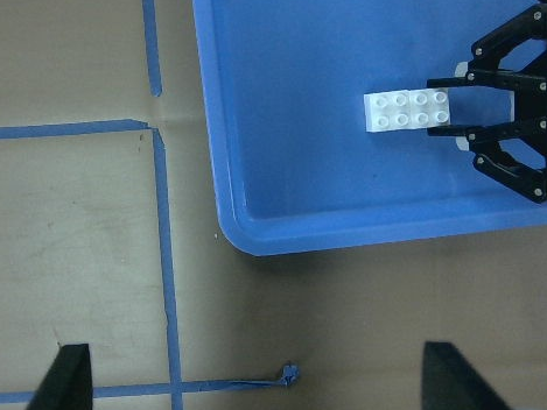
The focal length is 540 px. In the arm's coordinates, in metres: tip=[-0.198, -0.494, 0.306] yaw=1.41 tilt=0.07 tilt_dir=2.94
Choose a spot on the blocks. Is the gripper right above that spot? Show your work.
Blocks: at (407, 110)
Going straight down, the gripper lands at: (234, 210)
Error right in the image ≈ 0.144 m
Error up in the image ≈ 0.079 m
Image right, in the arm's axes = (cos(yaw), sin(yaw)) = (cos(1.41), sin(1.41)) = (0.160, 0.987)
Image up, in the arm's axes = (-sin(yaw), cos(yaw)) = (-0.987, 0.160)
Move = error right × image right + error up × image up = 0.144 × (0.160, 0.987) + 0.079 × (-0.987, 0.160) = (-0.055, 0.155) m
Target = tip + move = (-0.198, -0.494) + (-0.055, 0.155) = (-0.253, -0.339) m
Distance to move = √((-0.055)² + 0.155²) = 0.164 m
Lined up (within 0.02 m)? 0.164 ≥ 0.02, so no
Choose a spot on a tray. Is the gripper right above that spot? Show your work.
Tray: at (308, 48)
Going straight down, the gripper lands at: (234, 210)
Error right in the image ≈ 0.066 m
Error up in the image ≈ 0.135 m
Image right, in the arm's axes = (cos(yaw), sin(yaw)) = (cos(1.41), sin(1.41)) = (0.160, 0.987)
Image up, in the arm's axes = (-sin(yaw), cos(yaw)) = (-0.987, 0.160)
Move = error right × image right + error up × image up = 0.066 × (0.160, 0.987) + 0.135 × (-0.987, 0.160) = (-0.123, 0.087) m
Target = tip + move = (-0.198, -0.494) + (-0.123, 0.087) = (-0.321, -0.407) m
Distance to move = √((-0.123)² + 0.087²) = 0.151 m
Lined up (within 0.02 m)? 0.151 ≥ 0.02, so no
